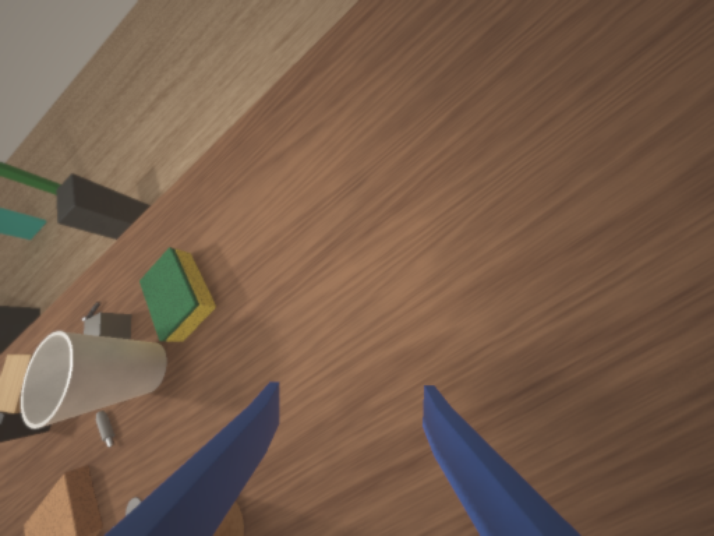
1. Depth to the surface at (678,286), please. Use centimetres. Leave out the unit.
15.2
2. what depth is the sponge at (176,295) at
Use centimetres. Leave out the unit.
27.6
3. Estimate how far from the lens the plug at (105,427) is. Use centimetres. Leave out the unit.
29.8
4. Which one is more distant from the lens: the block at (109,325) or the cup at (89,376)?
block
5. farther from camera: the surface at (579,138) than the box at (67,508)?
No
